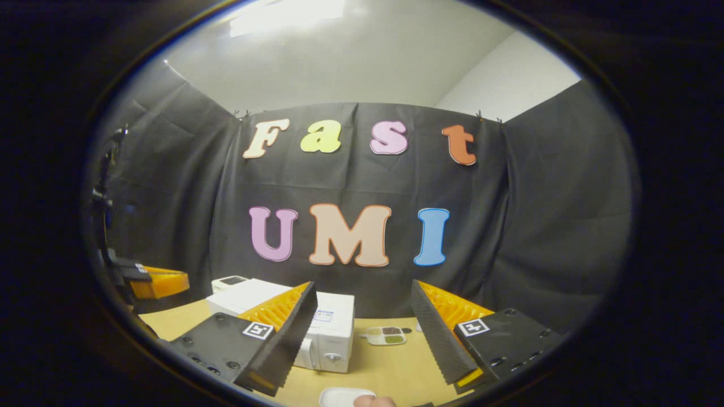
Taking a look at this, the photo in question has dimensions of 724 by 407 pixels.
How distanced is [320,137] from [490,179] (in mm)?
952

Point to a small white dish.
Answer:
[344,396]

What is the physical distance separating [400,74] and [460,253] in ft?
6.388

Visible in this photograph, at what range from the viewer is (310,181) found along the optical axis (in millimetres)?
855

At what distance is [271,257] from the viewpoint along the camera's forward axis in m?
0.805

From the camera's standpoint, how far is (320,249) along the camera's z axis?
0.808 metres

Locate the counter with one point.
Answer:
(384, 361)

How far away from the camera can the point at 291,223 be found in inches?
32.58

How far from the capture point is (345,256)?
2.634 ft

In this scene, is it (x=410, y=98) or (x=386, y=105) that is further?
(x=410, y=98)

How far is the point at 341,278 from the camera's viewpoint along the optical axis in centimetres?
79.1

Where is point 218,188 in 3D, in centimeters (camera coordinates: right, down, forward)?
(-87.4, -12.7, 84.5)

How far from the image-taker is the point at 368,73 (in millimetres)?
1395

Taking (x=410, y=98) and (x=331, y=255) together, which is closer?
(x=331, y=255)

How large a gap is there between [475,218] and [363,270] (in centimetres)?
62.4

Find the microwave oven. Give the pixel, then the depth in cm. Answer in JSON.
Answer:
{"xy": [326, 334], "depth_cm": 32.2}

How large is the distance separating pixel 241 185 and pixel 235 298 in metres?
0.713

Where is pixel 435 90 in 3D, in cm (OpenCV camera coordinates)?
(83.7, -151.7, 153.9)

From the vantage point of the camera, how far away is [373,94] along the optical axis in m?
1.741

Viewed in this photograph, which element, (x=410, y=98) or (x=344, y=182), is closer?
(x=344, y=182)
